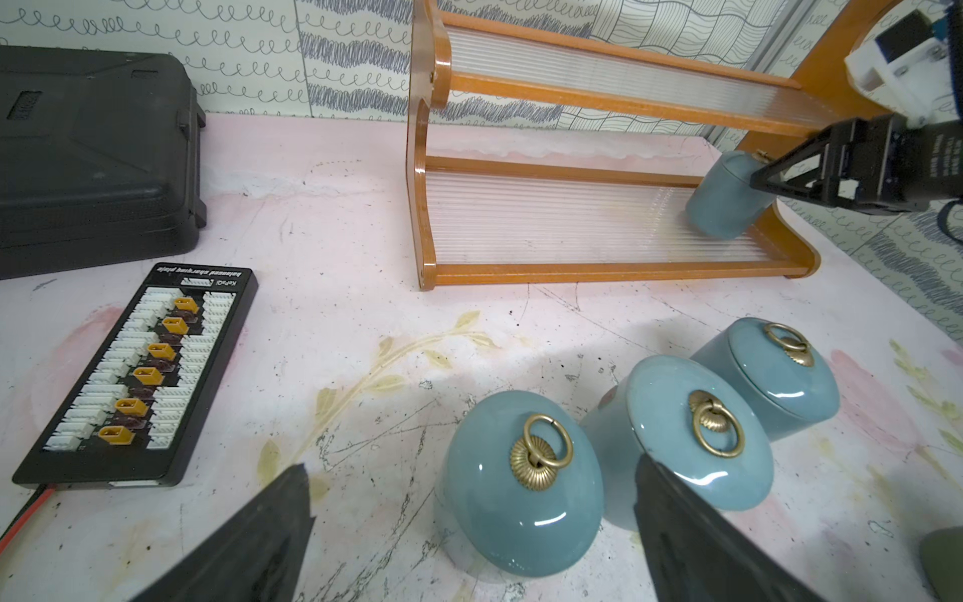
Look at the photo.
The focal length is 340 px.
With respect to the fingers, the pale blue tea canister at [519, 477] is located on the right.
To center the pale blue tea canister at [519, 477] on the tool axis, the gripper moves 1.9 centimetres right and 4.4 centimetres down.
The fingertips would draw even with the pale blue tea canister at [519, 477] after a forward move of 3.4 centimetres.
